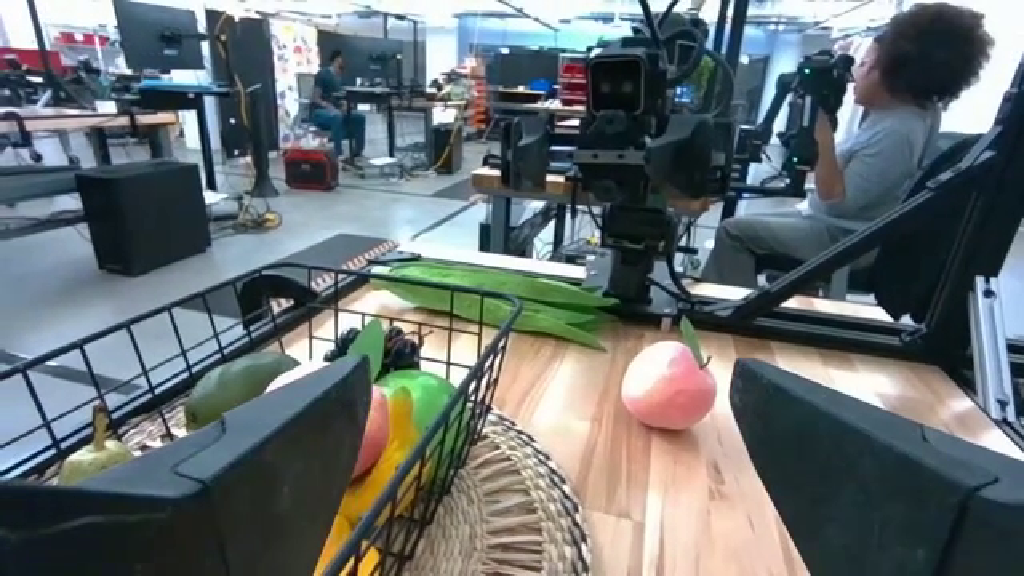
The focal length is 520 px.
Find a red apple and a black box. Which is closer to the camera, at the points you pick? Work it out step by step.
Red apple: pixel (669, 386), depth: about 43.9 cm
Black box: pixel (144, 205), depth: about 278.1 cm
Comparison: 43.9 < 278.1
Closer to the camera: red apple
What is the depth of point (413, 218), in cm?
405.9
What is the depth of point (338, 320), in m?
0.632
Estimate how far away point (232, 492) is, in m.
0.062
